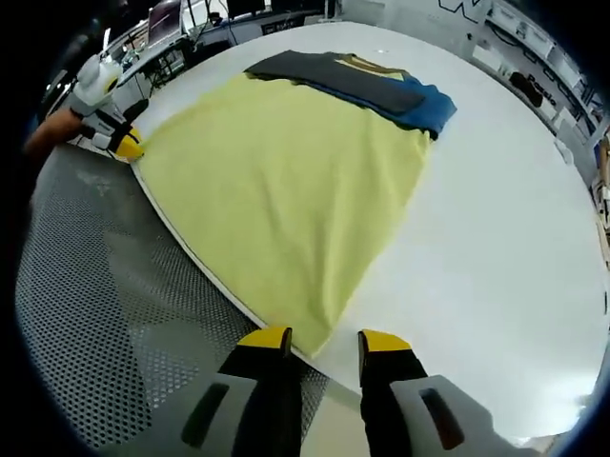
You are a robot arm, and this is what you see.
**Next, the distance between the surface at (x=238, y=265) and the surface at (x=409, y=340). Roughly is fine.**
0.13 m.

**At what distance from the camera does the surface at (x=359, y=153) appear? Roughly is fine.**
0.17 m.

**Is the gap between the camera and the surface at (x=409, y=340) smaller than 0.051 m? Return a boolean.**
False

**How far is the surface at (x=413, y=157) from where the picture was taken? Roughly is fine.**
0.17 m.

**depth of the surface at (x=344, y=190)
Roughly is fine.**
0.16 m.

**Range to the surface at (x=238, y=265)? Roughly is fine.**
0.14 m.

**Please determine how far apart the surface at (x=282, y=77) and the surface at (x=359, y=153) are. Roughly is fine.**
0.20 m.

